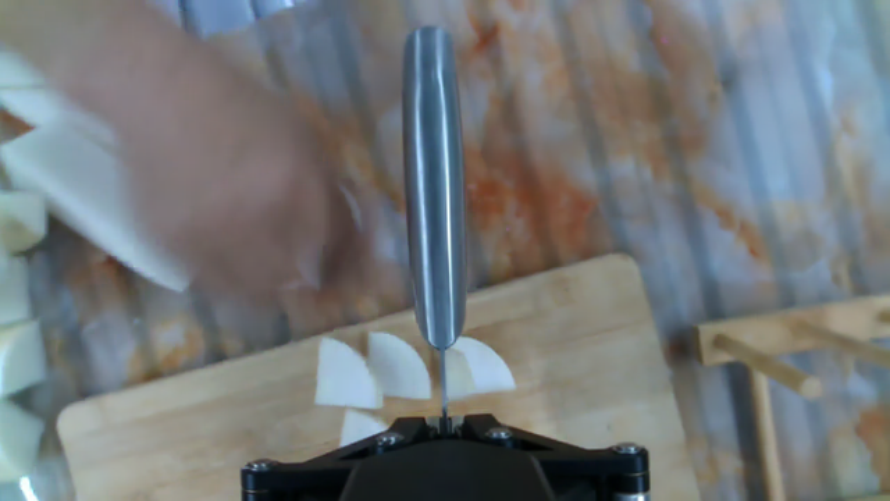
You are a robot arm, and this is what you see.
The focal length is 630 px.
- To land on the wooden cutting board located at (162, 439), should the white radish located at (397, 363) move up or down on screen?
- down
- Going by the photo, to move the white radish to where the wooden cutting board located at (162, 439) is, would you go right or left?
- left
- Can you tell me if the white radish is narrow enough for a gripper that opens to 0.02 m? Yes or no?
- no
